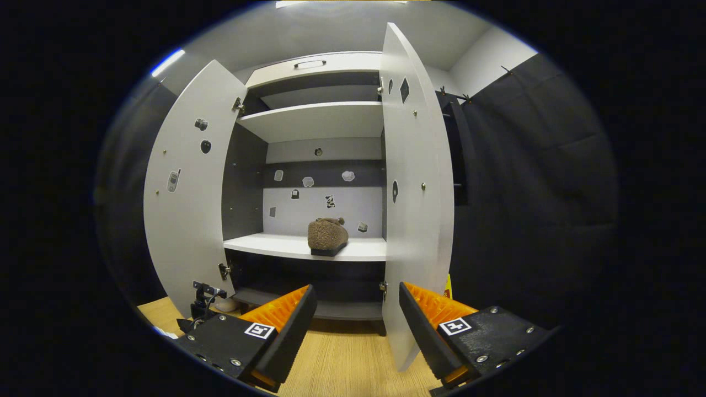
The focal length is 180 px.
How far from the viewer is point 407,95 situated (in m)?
0.198

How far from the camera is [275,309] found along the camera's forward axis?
0.317 ft

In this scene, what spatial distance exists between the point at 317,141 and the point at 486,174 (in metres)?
0.976

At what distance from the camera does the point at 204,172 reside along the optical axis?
36.2cm

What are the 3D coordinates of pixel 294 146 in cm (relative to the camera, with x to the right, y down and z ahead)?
(-26.5, -28.4, 71.5)

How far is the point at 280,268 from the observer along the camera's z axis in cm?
71.7

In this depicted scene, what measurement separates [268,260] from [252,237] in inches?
8.67

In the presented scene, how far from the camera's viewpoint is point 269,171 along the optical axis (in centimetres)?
71.3

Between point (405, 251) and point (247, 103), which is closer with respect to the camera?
point (405, 251)

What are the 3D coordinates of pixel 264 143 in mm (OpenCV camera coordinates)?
(-402, -305, 678)

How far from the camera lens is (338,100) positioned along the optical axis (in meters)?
0.647

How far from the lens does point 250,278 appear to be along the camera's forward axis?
1.847 feet

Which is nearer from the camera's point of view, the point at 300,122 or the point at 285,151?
the point at 300,122

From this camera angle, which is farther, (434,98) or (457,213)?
(457,213)

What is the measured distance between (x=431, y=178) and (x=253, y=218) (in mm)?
682

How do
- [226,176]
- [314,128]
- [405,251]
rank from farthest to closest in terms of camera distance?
[314,128]
[226,176]
[405,251]

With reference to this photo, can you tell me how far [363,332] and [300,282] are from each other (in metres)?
0.341

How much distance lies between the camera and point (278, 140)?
69.9 cm

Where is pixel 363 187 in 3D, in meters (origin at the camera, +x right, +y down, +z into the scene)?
(0.038, -0.067, 0.688)

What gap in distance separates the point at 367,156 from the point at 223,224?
610 millimetres

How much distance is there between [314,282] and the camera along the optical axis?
652 mm

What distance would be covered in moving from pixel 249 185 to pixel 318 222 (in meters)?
0.409

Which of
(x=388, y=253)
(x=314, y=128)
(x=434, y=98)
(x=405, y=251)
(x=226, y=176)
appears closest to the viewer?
(x=434, y=98)
